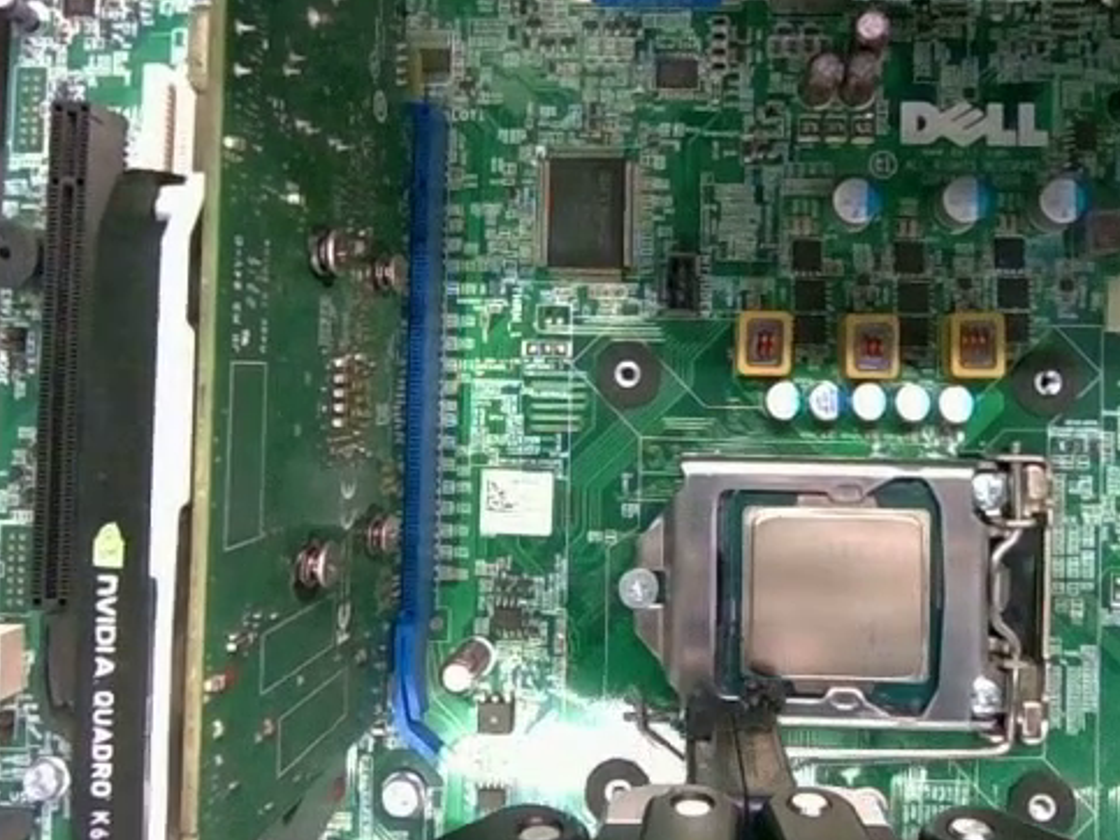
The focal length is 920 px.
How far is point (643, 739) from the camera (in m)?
0.164
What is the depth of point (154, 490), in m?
0.097
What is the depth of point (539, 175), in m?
0.168
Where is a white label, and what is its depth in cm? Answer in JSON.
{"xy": [513, 493], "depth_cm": 16.7}
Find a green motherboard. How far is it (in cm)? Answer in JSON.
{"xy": [713, 258], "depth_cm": 16.7}
